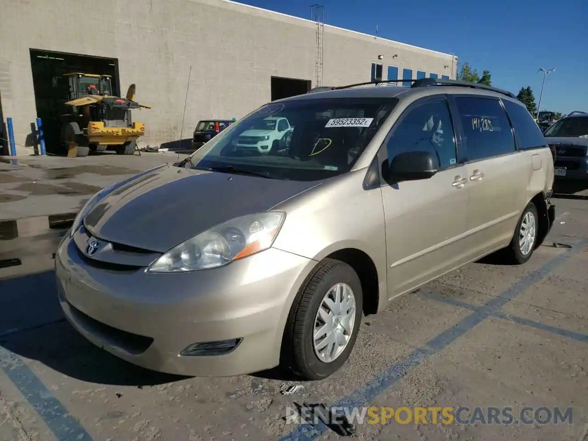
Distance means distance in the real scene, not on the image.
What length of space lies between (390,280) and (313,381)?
2.82 feet

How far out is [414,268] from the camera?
136 inches

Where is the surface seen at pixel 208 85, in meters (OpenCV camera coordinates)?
(-4.72, -7.43, 26.03)

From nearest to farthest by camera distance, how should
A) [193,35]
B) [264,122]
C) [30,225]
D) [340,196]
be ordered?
[340,196], [264,122], [30,225], [193,35]

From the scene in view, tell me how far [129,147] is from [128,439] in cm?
1974

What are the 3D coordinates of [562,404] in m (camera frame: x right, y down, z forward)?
(1.53, 1.05, 2.70)

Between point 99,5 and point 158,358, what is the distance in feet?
75.6

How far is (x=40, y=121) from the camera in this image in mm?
20203

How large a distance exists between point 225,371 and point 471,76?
69.1 m

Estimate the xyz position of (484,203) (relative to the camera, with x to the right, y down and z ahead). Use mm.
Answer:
(1677, -152, 4160)

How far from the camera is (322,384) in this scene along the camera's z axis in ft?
9.37

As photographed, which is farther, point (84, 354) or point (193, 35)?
point (193, 35)

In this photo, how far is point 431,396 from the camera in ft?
9.07

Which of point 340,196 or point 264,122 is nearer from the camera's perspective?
point 340,196

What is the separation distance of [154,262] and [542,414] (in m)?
2.27

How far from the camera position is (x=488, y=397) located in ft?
9.06

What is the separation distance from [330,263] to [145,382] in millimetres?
1333

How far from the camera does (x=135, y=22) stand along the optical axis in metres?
22.6

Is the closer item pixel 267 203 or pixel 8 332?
pixel 267 203

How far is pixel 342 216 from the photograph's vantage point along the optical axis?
282cm

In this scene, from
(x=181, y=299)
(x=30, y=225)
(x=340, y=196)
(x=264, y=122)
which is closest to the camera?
(x=181, y=299)

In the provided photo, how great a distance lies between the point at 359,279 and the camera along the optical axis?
314 centimetres

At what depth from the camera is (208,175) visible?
3.29m
